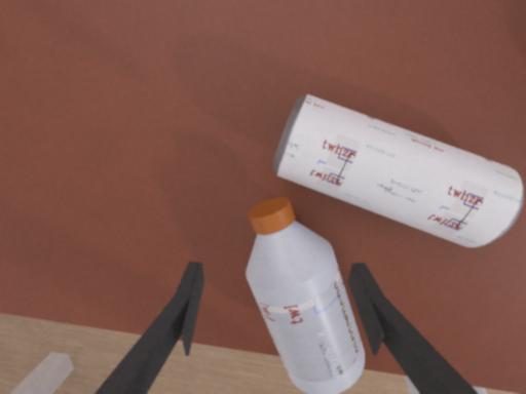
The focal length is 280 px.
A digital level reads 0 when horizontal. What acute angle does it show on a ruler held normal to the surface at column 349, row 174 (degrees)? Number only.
82
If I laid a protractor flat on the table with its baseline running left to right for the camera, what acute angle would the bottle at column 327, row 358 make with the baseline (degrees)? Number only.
70
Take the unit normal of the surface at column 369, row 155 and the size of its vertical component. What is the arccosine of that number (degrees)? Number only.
22
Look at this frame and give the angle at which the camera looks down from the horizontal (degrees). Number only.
65
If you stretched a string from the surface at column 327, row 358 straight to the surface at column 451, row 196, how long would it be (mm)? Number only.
133
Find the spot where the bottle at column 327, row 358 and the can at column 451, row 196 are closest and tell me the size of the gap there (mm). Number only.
14
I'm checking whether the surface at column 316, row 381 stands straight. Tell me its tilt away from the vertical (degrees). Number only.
88
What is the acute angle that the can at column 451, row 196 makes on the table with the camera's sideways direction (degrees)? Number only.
18
